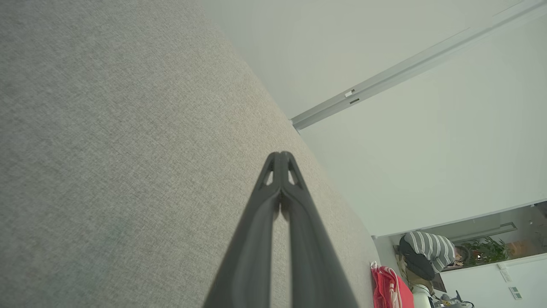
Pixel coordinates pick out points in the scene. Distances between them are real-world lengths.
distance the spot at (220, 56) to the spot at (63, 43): 0.193 metres
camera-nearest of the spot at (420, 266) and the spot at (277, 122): the spot at (277, 122)
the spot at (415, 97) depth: 0.681 metres
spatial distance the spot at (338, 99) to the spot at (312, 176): 0.410 metres
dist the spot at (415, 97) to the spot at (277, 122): 0.558 metres
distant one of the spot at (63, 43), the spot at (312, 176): the spot at (312, 176)
